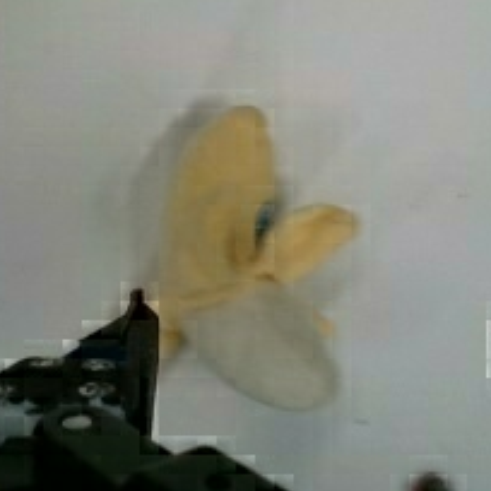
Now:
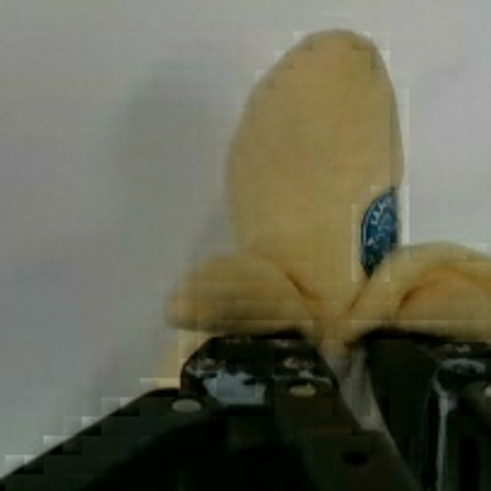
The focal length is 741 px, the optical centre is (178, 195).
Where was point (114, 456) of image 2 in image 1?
on the gripper
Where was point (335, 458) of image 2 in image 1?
on the gripper
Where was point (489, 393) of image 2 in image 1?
on the gripper
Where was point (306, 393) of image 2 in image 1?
on the gripper
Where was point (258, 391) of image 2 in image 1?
on the gripper
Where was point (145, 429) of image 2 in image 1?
on the gripper
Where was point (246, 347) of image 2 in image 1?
on the gripper
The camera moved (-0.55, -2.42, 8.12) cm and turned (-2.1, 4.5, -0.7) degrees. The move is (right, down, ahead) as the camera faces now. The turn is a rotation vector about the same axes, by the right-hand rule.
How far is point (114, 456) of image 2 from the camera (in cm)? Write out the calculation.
In image 1: it moves with the camera, so can't triangulate
Depth by eye ≈ 9.6 cm
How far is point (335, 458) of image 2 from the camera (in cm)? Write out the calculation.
In image 1: it moves with the camera, so can't triangulate
Depth by eye ≈ 8.7 cm
